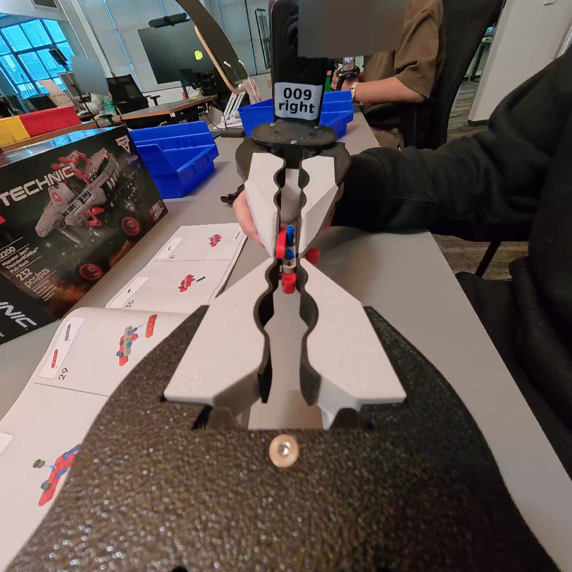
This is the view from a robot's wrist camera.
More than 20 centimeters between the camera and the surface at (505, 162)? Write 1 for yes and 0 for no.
1
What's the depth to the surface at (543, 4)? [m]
Its depth is about 2.396 meters.
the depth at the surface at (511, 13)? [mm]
The camera is 2495 millimeters from the surface at (511, 13).
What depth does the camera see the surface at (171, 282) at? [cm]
That's 28.7 centimeters.
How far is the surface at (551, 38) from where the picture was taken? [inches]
Maybe 98.6 inches.
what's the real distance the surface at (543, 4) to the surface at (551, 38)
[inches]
I get 12.6 inches.
